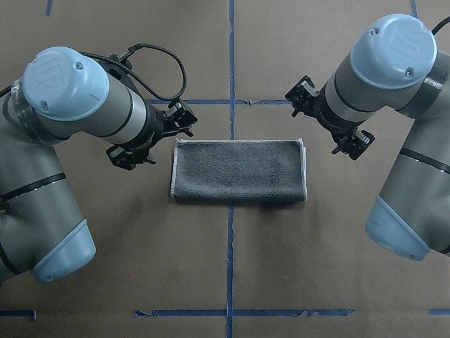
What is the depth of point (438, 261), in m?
0.788
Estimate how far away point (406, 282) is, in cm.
77.7
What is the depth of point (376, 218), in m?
0.503
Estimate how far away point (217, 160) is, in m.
0.845
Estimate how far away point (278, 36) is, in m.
0.951
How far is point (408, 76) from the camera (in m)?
0.447
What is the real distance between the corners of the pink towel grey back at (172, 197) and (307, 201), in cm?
24.8
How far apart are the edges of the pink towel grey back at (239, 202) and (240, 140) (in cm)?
11.9
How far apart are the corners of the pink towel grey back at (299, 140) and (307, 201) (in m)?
0.118
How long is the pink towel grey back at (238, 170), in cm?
25.0
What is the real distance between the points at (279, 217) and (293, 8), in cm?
46.8
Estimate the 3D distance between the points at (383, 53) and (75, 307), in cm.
64.1
